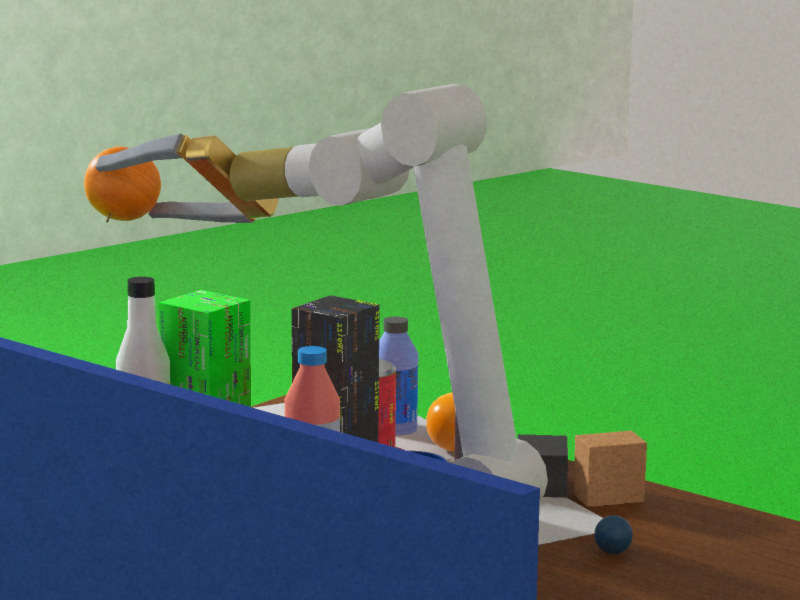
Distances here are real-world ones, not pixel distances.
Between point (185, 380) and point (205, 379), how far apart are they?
0.031 metres

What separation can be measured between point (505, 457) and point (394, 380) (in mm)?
576

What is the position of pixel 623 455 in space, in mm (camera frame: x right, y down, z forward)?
(245, 170, 2229)

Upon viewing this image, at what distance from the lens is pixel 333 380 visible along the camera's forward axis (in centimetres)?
221.7

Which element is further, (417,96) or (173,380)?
(173,380)

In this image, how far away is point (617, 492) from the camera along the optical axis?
7.343 ft

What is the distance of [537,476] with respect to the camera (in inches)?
71.24

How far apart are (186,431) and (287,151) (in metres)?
0.399

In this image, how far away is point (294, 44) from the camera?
6.670 m

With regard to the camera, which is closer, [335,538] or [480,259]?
[335,538]

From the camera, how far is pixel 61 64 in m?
6.074

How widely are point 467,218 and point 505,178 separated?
5.674m

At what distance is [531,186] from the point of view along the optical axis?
7.287 meters

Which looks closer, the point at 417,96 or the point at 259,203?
the point at 417,96

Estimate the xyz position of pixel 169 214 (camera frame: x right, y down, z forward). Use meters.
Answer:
(-0.234, -0.087, 2.062)

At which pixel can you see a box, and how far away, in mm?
(609, 468), 2228 mm

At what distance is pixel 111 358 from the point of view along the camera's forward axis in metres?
5.132

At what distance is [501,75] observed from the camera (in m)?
7.357
